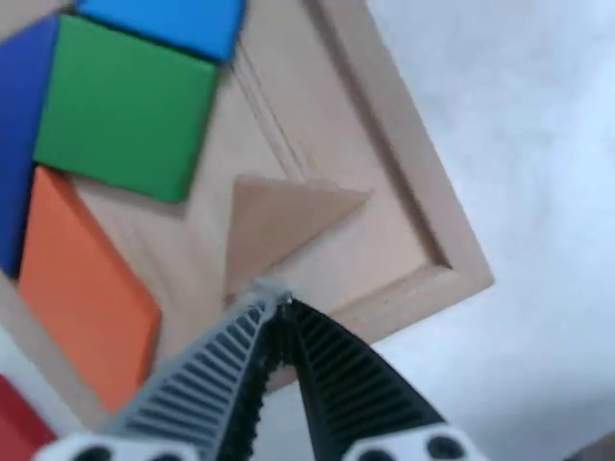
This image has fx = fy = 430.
- Grasp planning: width of the green square? Roughly is fine. Don't use digits.
- Four centimetres.
